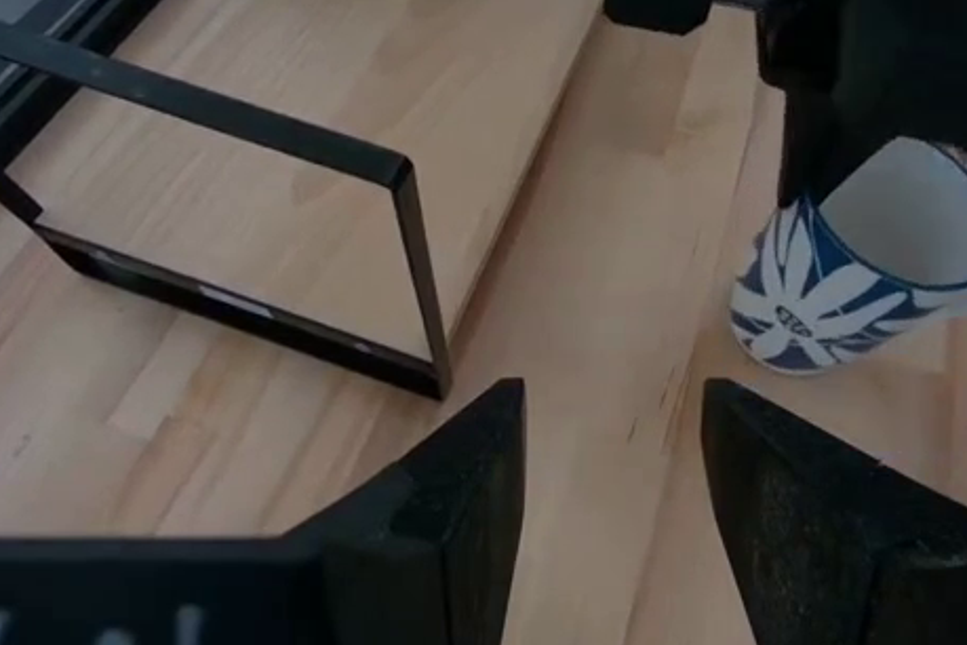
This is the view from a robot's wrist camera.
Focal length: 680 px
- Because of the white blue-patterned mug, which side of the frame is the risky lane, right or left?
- Right
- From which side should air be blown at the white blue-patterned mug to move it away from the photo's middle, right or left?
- Left
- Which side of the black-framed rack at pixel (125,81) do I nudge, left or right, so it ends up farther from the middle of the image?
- Right
